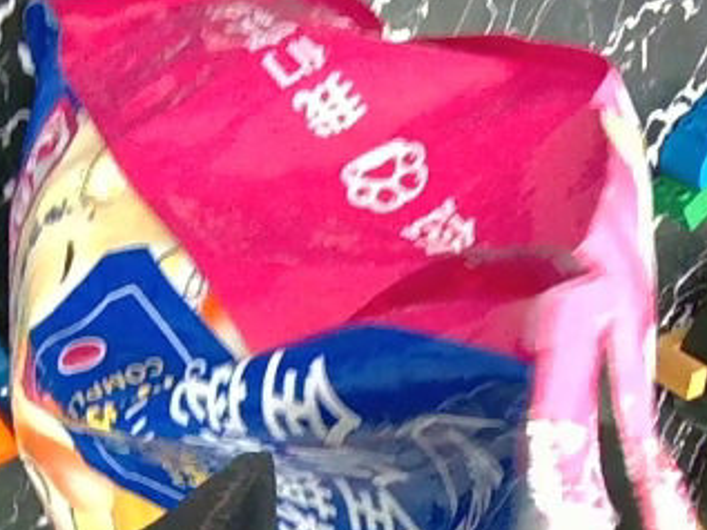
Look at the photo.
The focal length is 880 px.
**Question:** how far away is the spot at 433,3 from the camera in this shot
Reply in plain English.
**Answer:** Relative to the camera, the spot at 433,3 sits at a depth of 40.4 centimeters.

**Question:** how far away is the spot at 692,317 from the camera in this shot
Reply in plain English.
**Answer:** Relative to the camera, the spot at 692,317 sits at a depth of 59.7 centimeters.

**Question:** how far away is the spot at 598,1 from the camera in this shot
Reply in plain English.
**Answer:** Relative to the camera, the spot at 598,1 sits at a depth of 45.2 centimeters.

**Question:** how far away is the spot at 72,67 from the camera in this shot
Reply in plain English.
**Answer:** Relative to the camera, the spot at 72,67 sits at a depth of 27.1 centimeters.

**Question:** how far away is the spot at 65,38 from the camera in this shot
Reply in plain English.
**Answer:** Relative to the camera, the spot at 65,38 sits at a depth of 27.9 centimeters.

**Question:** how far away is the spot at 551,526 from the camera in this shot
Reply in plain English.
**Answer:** Relative to the camera, the spot at 551,526 sits at a depth of 9.8 centimeters.

